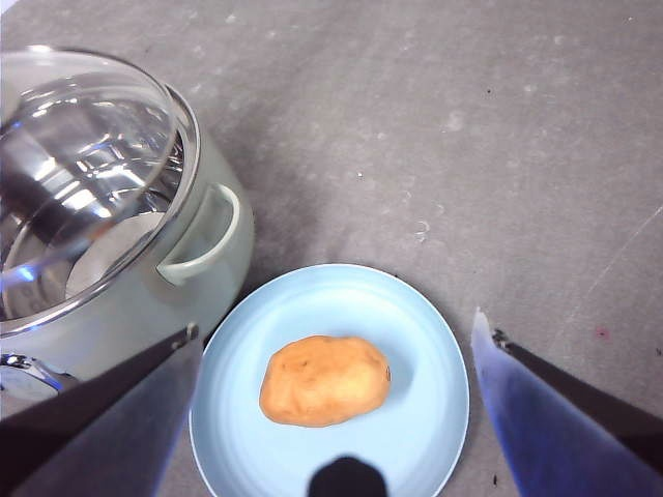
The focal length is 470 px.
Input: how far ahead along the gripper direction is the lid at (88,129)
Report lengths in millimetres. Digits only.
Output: 304
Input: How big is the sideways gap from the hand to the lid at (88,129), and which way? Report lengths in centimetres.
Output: 21.8 left
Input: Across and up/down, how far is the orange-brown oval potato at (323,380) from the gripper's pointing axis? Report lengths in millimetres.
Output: 10 left; 116 down
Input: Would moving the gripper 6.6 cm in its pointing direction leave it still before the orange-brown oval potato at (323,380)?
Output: yes
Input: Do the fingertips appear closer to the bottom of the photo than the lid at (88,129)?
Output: yes
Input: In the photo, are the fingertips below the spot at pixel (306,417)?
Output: no
